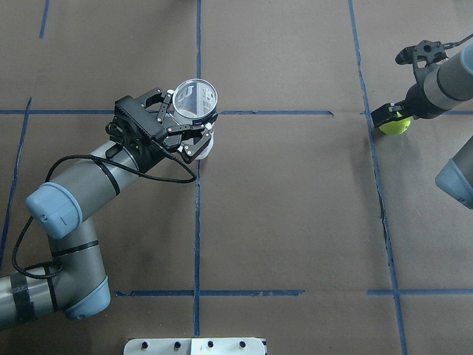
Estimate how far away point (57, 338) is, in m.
0.72
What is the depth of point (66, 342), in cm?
71.9
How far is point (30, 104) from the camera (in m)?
0.90
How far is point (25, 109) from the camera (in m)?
0.90
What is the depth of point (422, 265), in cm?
78.5
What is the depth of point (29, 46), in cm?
96.1
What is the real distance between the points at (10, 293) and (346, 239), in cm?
62.4
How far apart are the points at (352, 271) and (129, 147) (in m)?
0.52
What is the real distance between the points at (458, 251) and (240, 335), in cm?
48.4
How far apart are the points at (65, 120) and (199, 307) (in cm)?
51.4
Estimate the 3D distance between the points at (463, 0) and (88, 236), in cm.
111.3
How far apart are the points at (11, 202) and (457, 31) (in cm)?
115.5
